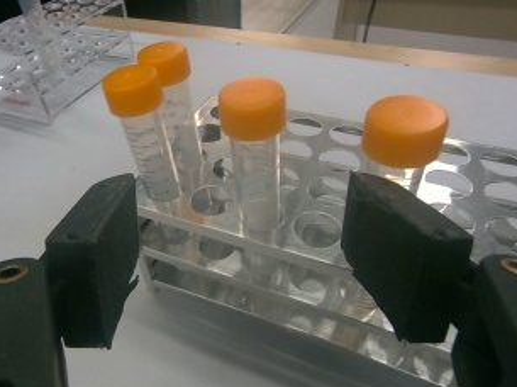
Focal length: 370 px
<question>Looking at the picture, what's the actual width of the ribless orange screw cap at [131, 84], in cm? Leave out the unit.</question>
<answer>1.8</answer>
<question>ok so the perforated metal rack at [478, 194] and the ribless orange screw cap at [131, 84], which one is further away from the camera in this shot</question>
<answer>perforated metal rack</answer>
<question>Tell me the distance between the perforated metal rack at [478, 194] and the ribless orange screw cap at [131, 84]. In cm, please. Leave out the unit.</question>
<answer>14.7</answer>
